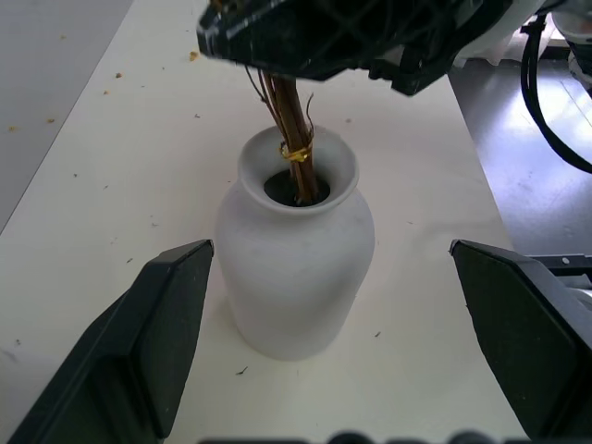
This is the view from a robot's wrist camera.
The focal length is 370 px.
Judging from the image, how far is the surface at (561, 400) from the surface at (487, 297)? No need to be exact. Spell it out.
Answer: three centimetres
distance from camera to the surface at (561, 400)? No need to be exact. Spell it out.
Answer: six centimetres
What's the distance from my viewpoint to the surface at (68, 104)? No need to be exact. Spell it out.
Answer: thirty-six centimetres
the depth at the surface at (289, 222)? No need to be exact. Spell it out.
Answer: thirteen centimetres
